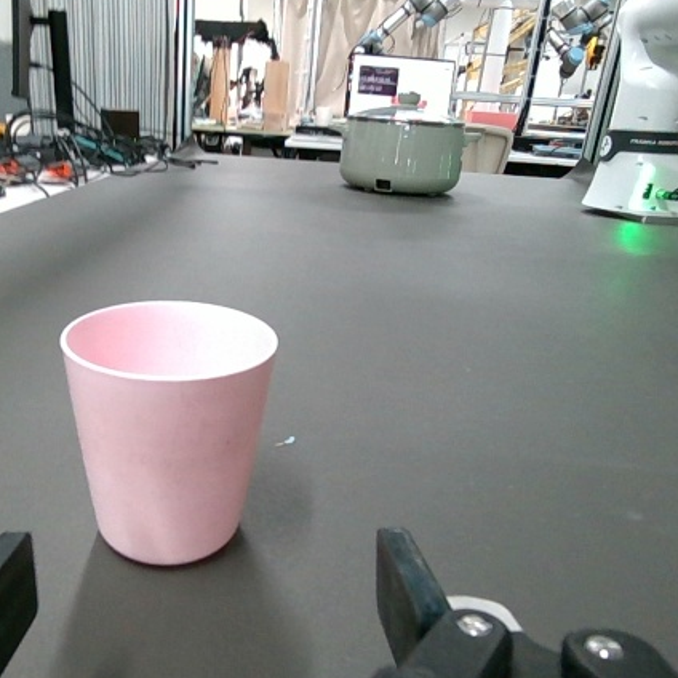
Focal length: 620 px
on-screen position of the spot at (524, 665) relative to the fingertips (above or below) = below
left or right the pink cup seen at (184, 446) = left
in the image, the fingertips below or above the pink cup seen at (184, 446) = below
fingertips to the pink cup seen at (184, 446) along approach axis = 3.9 centimeters
